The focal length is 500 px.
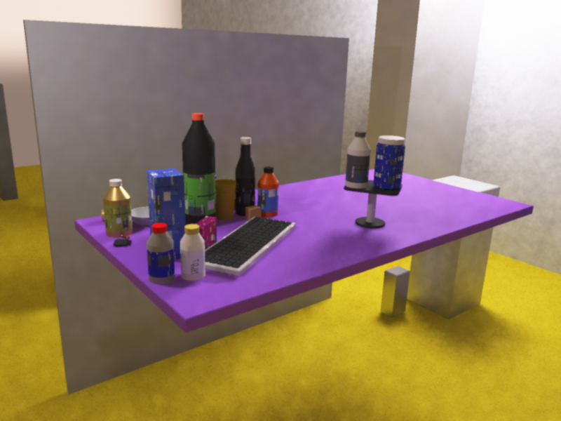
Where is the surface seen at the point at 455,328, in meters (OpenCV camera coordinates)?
(0.838, 0.562, 2.383)

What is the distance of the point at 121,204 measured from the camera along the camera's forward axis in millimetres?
1276

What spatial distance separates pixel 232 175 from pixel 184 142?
727 millimetres

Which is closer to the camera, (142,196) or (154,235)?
(154,235)

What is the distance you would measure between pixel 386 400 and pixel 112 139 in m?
1.37

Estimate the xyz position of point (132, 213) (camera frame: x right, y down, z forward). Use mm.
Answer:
(-420, 9, 1416)

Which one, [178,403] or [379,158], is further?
[178,403]

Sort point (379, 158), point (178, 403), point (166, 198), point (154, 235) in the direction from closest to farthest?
point (154, 235), point (166, 198), point (379, 158), point (178, 403)

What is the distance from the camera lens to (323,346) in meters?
2.20

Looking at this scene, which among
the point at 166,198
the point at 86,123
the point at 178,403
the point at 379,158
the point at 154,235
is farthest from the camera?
the point at 178,403

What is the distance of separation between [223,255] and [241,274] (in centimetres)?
8.6

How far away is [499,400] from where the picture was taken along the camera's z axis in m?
1.89

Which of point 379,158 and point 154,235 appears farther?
point 379,158

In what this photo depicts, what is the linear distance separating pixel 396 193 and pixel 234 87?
0.88 meters

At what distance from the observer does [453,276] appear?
7.841 feet

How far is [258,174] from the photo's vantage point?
2.12m

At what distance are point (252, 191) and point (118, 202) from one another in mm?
394

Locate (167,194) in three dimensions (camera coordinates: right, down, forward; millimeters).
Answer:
(-255, -35, 1119)

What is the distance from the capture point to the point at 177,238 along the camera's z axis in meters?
1.16

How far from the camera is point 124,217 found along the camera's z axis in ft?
4.23

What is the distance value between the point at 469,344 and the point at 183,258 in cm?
167.4

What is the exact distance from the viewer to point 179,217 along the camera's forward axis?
114.9 centimetres

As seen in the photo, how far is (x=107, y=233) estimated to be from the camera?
51.22 inches
